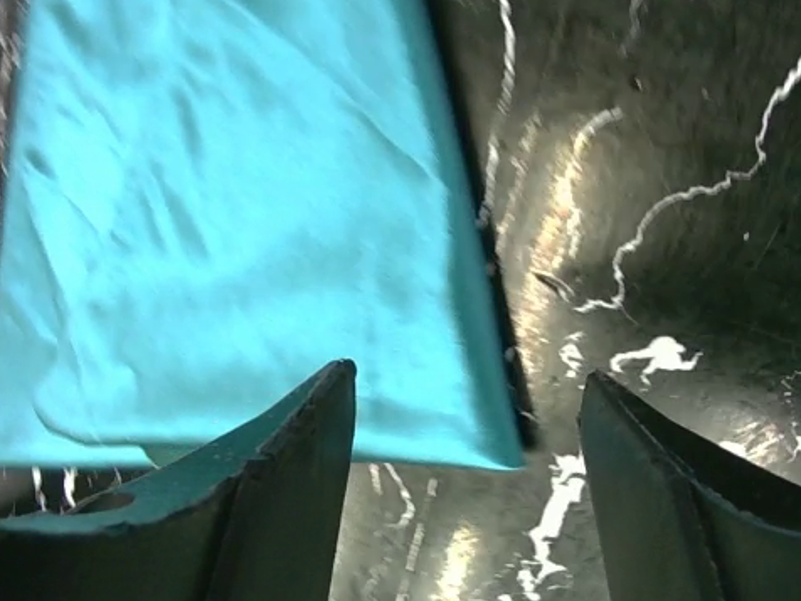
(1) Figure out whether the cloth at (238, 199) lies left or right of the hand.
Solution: Left
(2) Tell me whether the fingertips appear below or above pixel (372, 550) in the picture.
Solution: Above
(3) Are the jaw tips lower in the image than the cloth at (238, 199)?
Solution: Yes
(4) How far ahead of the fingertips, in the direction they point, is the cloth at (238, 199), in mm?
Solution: ~101 millimeters
